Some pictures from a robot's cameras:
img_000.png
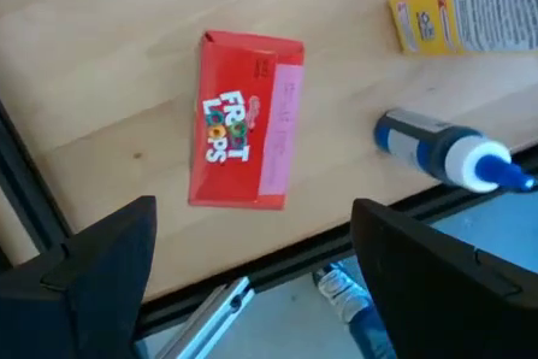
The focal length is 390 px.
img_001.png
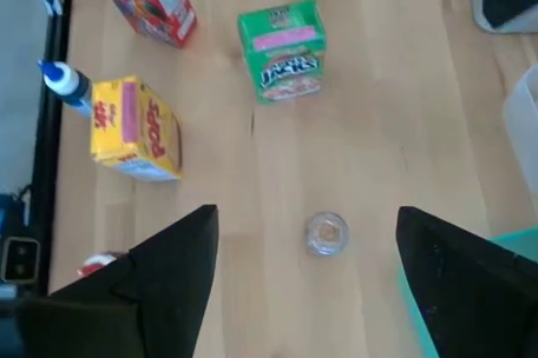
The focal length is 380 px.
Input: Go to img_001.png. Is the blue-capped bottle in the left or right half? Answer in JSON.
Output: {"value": "left"}
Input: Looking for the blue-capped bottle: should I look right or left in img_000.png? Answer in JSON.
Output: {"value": "right"}
